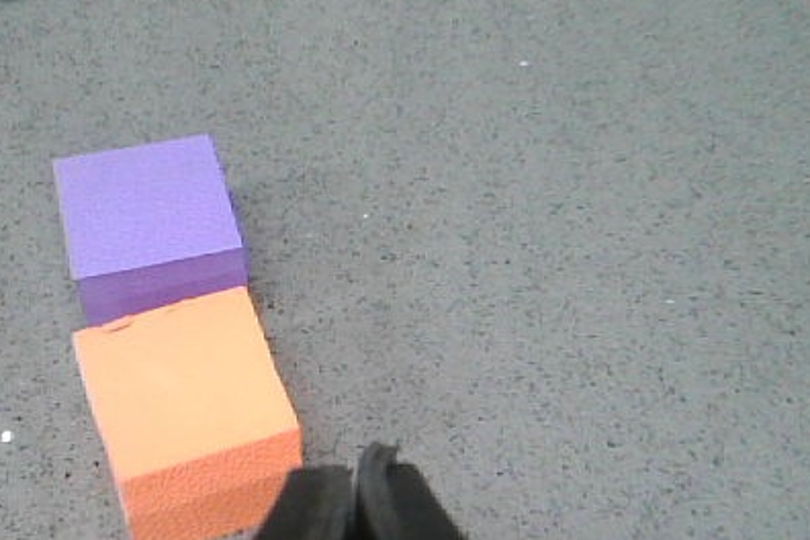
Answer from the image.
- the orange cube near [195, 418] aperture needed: 2 inches
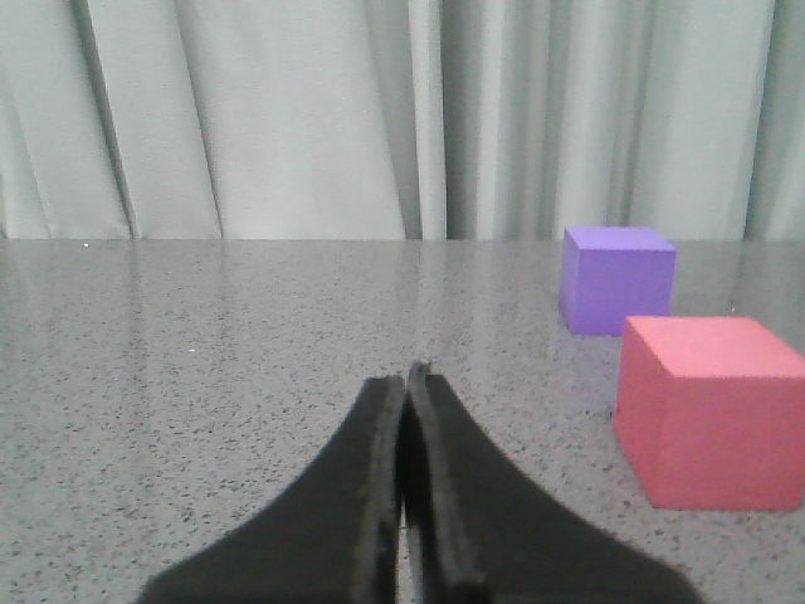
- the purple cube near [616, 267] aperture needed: 3 inches
